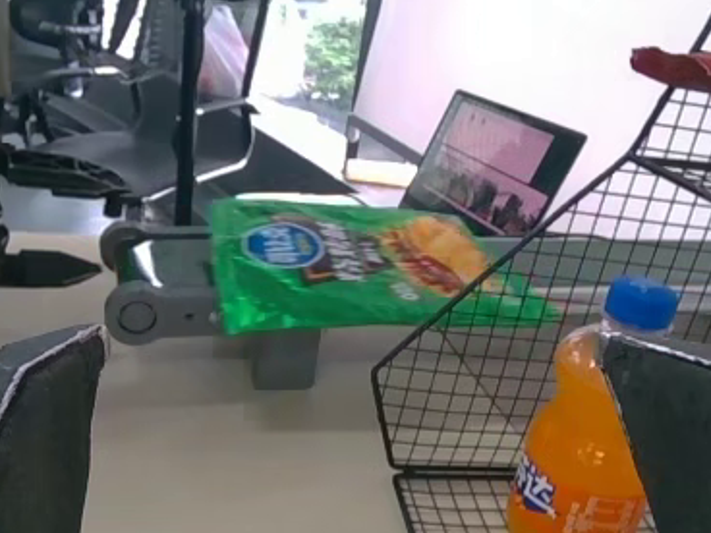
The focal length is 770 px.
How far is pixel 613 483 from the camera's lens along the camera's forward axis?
1.176ft

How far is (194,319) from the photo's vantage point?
468mm

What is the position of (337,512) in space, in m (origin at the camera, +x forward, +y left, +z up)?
(0.417, 0.010, -0.135)

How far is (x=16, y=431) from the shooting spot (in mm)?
69

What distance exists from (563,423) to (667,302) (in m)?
0.07

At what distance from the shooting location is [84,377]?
93 millimetres

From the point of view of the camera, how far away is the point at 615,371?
103mm

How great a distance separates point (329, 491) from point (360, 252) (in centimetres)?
17.3

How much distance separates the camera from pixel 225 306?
0.46m

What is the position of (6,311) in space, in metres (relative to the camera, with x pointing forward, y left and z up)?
(0.531, 0.251, -0.033)

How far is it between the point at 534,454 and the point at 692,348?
11.96 inches

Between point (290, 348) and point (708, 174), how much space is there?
0.26 m

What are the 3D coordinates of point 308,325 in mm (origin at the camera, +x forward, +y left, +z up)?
(463, 29, -36)

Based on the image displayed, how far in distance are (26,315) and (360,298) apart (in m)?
0.25

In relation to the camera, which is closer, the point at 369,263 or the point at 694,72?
the point at 694,72

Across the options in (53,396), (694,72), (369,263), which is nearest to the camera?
(53,396)

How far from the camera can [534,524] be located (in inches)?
15.03

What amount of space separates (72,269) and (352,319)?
0.20 metres

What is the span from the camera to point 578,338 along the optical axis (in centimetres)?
37.0

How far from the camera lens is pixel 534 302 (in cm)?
54.5

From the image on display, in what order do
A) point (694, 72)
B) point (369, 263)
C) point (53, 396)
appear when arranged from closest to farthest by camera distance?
point (53, 396) < point (694, 72) < point (369, 263)

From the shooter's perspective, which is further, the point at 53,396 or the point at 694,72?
the point at 694,72
